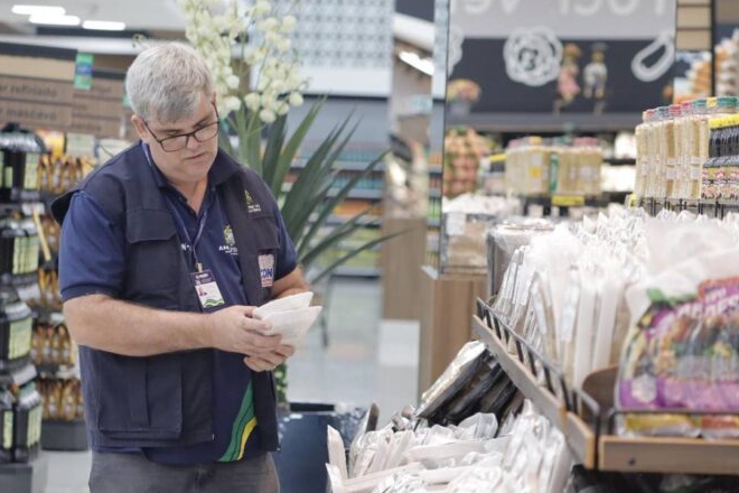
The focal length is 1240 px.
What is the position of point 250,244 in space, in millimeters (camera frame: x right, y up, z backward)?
(-276, 4, -2879)

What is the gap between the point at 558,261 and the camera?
2193 mm

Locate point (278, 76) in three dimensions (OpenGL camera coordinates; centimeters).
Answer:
(-35, 66, -483)

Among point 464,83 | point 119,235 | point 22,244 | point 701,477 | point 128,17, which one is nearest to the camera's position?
point 701,477

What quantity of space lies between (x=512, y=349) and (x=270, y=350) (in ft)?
1.69

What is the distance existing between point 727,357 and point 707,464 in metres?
0.16

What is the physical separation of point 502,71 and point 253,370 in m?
8.00

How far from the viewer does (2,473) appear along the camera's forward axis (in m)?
5.81

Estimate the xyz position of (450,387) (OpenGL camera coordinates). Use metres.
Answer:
(0.21, -0.36, -3.15)

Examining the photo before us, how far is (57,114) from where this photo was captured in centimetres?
654

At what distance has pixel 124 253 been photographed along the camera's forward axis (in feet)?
8.92

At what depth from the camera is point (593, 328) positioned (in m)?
2.00

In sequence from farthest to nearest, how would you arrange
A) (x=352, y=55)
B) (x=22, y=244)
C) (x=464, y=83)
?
(x=352, y=55) > (x=464, y=83) > (x=22, y=244)

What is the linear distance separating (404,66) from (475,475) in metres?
17.7

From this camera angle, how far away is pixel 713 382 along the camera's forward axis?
1.87m

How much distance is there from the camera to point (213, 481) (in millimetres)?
2798

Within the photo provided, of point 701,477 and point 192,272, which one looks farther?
point 192,272

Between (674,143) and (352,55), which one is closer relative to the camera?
(674,143)

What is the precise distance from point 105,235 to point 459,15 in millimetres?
7560

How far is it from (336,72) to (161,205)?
2094 centimetres

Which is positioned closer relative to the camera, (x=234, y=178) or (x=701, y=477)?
(x=701, y=477)

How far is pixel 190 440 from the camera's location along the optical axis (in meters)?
2.71

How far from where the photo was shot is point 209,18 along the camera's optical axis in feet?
15.2
